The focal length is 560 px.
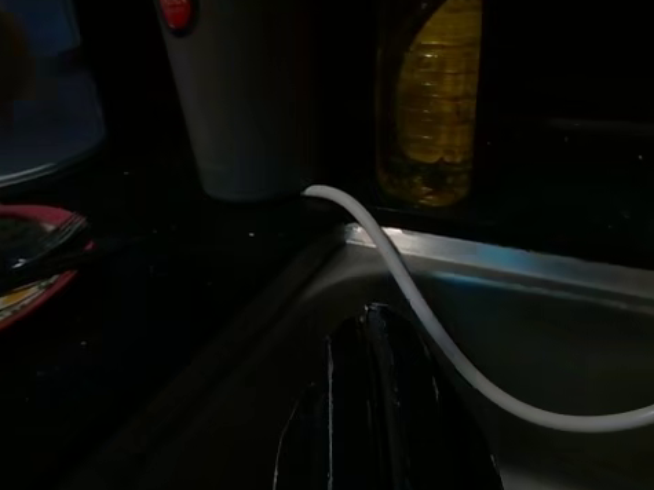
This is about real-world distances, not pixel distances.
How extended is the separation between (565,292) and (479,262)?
6.2 cm

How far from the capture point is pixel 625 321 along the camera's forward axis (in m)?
0.372

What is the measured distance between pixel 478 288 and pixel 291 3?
0.814ft

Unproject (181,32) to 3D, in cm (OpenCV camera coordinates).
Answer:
(-10.7, -15.7, 40.6)

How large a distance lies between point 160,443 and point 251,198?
22.0 centimetres

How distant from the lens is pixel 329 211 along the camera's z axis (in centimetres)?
45.1

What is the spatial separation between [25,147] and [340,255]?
32.7 cm

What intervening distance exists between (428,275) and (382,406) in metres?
0.351

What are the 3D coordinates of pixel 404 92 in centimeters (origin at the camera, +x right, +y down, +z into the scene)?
(6.0, -12.0, 43.5)

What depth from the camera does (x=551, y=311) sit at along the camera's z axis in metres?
0.390

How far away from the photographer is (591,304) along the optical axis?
14.97 inches

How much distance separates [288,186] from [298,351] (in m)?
0.142

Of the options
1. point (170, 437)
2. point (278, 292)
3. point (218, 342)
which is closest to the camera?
point (170, 437)

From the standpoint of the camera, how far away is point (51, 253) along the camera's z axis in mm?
382

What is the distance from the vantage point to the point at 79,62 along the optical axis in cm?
54.7

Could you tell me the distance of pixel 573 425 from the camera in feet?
1.197

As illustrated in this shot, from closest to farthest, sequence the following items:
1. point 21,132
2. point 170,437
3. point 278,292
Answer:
point 170,437, point 278,292, point 21,132

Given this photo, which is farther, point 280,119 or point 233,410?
point 280,119

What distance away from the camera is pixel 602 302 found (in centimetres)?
37.8

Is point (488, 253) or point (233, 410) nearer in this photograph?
point (233, 410)

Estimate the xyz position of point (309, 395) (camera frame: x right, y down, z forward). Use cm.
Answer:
(-0.3, 2.3, 8.4)

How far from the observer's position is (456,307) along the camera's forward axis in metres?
0.413
